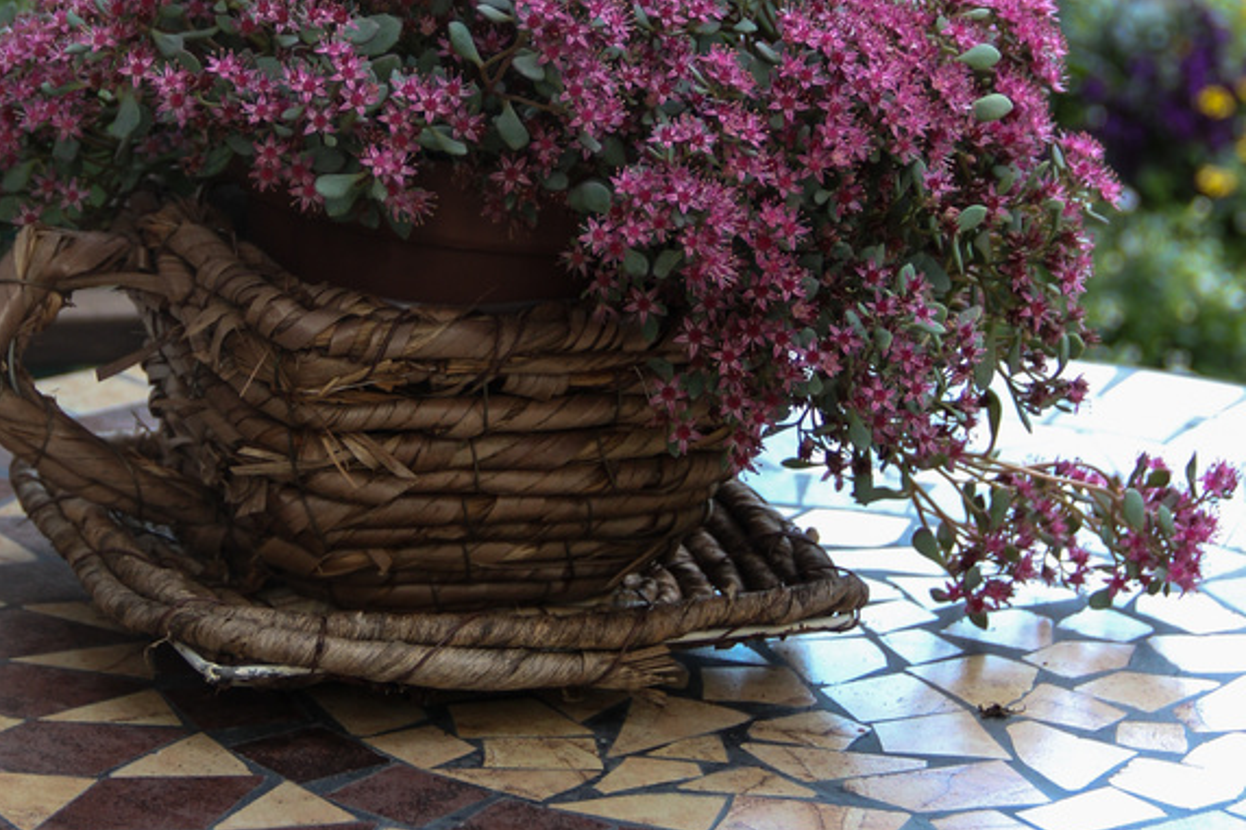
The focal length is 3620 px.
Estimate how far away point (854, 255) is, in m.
1.066
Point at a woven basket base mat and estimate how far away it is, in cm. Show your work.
Location: (436, 645)
Opposite edges: (90, 595), (859, 611)
Apparent span = √((859 − 90)² + (611 − 595)²) = 769 px
Real span ≈ 23.3 cm
Distance from the camera = focal length × real span ÷ apparent span = 3620 × 23.3 ÷ 769 = 109.7 cm
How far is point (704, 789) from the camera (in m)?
1.060
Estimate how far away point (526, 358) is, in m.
1.063
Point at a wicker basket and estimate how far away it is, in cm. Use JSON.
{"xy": [375, 478], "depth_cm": 106.5}
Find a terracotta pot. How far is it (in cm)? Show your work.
Location: (423, 255)
Opposite edges: (245, 236), (573, 277)
Apparent span = √((573 − 245)² + (277 − 236)²) = 331 px
Real span ≈ 9.9 cm
Distance from the camera = focal length × real span ÷ apparent span = 3620 × 9.9 ÷ 331 = 108.3 cm
